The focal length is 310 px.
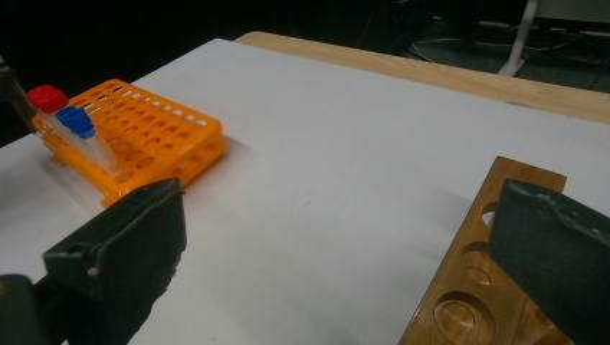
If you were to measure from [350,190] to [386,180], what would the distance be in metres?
0.04

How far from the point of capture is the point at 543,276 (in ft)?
0.23

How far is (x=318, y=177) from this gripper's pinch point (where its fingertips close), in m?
0.20

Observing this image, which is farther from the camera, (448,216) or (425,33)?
(425,33)

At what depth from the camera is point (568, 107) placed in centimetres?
36.3

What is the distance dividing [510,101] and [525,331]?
351mm

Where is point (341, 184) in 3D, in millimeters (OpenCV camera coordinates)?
(36, 12, 303)

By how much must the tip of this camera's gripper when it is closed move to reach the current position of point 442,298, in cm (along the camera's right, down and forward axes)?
(5.1, 4.8, 2.2)

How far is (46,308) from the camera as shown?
0.05m

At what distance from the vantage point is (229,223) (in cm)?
28.9

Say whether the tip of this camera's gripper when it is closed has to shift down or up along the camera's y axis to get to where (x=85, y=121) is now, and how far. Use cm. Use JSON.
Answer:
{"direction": "up", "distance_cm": 4.5}

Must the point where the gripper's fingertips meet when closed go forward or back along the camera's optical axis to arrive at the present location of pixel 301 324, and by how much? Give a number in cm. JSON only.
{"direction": "forward", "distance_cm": 10.3}

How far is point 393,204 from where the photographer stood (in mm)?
276

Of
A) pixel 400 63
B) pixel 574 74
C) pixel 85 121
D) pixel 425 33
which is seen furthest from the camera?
pixel 425 33

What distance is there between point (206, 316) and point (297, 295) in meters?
0.07

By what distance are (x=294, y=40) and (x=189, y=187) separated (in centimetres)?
41.4

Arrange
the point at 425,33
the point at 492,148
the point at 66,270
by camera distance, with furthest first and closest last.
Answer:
the point at 425,33
the point at 492,148
the point at 66,270

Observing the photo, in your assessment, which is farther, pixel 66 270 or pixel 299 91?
pixel 299 91

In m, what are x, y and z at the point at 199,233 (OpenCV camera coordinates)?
(-0.096, 0.056, 0.286)

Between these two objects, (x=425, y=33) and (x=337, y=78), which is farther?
(x=425, y=33)

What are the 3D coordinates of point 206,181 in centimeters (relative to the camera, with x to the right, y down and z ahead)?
(-10.5, 1.1, 33.5)

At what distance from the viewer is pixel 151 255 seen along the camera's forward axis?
69 mm

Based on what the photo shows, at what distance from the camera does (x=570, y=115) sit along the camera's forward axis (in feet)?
1.15

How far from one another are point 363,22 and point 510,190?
1.59 m

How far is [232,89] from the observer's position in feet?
1.55

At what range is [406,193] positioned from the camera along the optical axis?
0.28m

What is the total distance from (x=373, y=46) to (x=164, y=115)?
1.45m
